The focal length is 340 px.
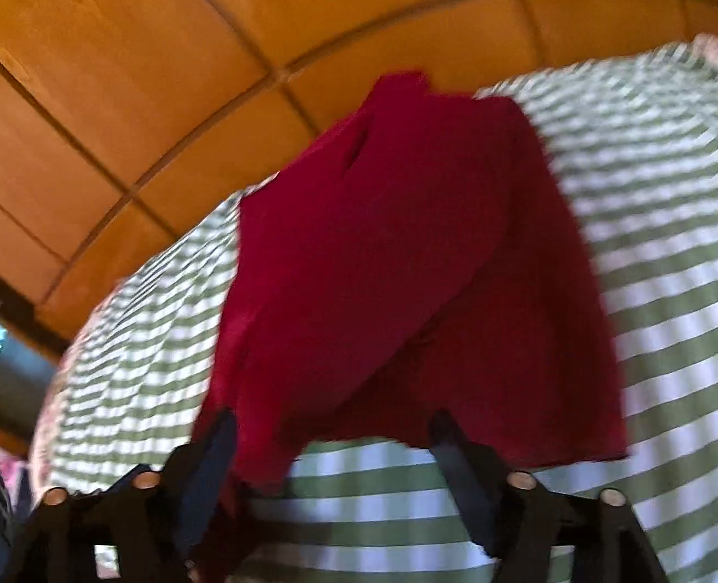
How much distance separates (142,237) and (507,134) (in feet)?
2.486

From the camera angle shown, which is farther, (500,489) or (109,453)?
(109,453)

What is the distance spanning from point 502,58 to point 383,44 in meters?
0.182

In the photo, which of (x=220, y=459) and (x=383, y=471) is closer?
(x=220, y=459)

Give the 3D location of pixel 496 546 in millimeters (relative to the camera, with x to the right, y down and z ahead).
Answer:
(35, 59, 60)

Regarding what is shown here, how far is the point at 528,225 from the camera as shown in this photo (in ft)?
0.646

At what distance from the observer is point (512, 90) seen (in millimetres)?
351

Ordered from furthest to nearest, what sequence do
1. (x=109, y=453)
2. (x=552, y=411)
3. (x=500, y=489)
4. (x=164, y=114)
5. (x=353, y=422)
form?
(x=164, y=114)
(x=109, y=453)
(x=353, y=422)
(x=552, y=411)
(x=500, y=489)

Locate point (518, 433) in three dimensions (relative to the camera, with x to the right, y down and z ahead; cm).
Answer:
(7.9, 6.6, 14.3)

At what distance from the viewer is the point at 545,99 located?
30.7 cm

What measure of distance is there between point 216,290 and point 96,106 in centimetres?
45.4

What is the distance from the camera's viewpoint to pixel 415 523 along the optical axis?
5.76 inches

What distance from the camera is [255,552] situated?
16.9cm

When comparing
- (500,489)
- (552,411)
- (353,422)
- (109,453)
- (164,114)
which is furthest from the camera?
(164,114)

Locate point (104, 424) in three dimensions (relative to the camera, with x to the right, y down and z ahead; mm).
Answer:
(-369, 184, 368)

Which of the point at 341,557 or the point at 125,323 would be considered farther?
the point at 125,323

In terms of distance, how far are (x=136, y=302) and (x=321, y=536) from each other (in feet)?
1.852

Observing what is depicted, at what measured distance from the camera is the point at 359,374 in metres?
0.186

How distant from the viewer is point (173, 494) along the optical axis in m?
0.064

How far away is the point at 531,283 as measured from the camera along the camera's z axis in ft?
0.587

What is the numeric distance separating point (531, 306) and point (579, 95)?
316mm

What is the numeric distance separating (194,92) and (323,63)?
213 mm

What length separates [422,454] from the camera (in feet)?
0.558
